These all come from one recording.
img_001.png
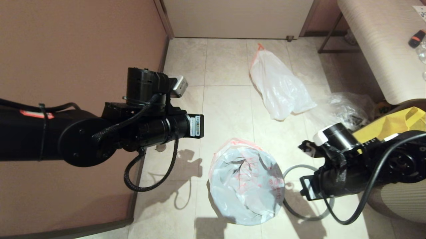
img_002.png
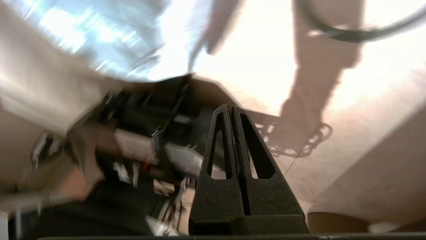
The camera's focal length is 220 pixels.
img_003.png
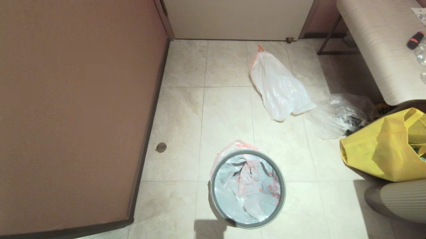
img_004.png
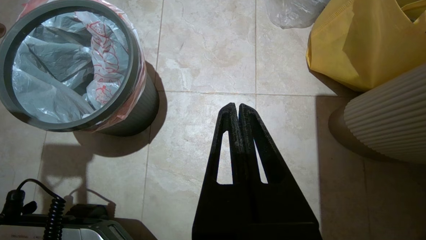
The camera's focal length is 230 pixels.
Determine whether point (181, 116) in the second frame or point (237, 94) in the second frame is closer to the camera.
Point (181, 116) in the second frame is closer to the camera.
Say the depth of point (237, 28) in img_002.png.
Estimated at 47.1cm.
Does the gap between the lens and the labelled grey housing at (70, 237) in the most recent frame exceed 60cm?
nope
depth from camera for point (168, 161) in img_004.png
The depth is 66.1cm.
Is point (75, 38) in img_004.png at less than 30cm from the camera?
nope
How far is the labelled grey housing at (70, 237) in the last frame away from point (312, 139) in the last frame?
About 59.8cm apart.
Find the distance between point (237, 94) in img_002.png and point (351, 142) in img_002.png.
I get 36.9cm.
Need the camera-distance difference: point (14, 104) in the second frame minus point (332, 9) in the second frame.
The gap is 57.6cm.
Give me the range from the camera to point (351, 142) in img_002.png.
Around 63.0cm.
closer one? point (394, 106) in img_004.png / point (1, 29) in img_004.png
Point (394, 106) in img_004.png is closer to the camera.
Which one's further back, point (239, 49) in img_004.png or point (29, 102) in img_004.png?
That's point (239, 49) in img_004.png.
